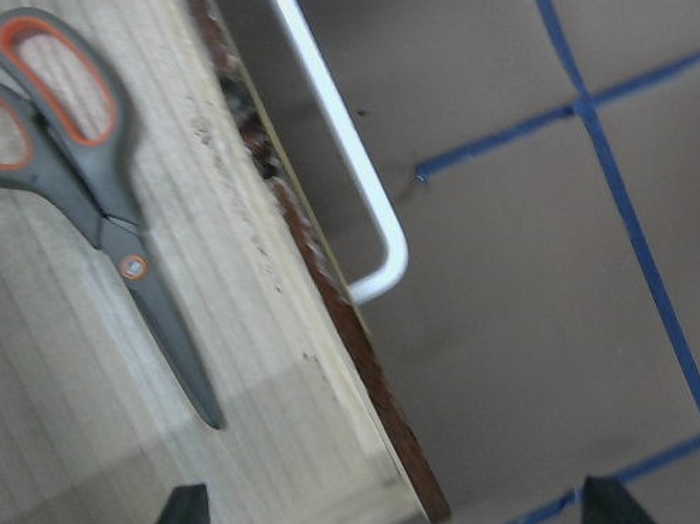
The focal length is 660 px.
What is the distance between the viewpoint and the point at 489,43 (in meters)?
0.42

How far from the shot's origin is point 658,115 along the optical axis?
436 millimetres

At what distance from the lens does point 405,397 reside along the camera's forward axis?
1.403 ft

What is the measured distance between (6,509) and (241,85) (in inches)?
8.24

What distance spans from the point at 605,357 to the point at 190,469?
11.13 inches

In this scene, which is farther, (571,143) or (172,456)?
(571,143)

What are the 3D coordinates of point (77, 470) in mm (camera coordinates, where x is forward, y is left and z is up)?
(287, 120, -92)

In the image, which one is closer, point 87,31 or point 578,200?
point 87,31

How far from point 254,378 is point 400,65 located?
0.23m

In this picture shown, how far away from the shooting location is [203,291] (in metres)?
0.29

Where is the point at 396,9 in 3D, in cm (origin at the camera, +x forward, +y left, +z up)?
(42.0, -2.9, 16.1)

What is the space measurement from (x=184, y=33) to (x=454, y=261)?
0.23 m

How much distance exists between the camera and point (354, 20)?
0.42 metres

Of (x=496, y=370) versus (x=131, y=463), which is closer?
(x=131, y=463)

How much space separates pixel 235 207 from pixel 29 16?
0.12 metres

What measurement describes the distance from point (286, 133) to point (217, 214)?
0.453ft

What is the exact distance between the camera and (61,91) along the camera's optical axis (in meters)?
0.29

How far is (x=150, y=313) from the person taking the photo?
28.6cm

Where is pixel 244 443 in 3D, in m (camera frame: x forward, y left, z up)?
(0.294, 0.047, -0.082)

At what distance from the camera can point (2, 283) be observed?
283mm

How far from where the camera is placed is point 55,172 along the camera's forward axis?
0.909ft
